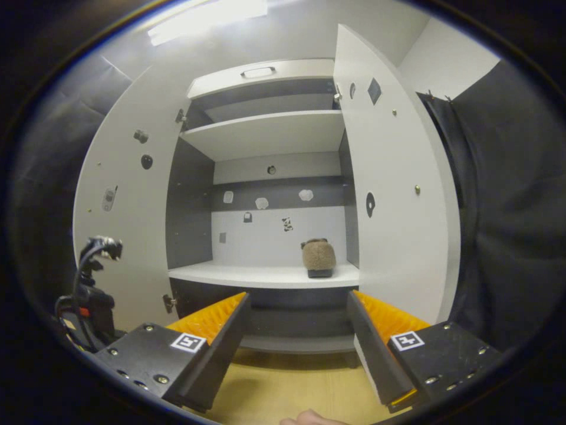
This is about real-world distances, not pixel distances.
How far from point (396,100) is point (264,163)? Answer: 607mm
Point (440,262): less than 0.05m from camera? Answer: no
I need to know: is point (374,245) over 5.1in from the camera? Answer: yes
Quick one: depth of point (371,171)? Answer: 254mm
